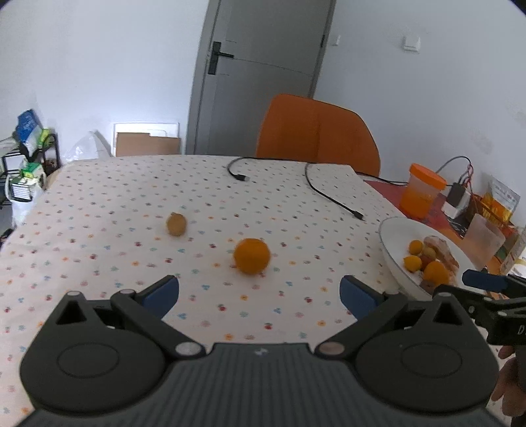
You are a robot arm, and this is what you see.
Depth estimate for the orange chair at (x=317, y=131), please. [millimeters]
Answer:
I'd say 772mm.
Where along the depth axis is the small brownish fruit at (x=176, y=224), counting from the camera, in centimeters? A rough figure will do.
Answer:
That's 27cm.
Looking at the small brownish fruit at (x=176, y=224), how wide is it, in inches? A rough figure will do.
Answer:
Something like 1in.
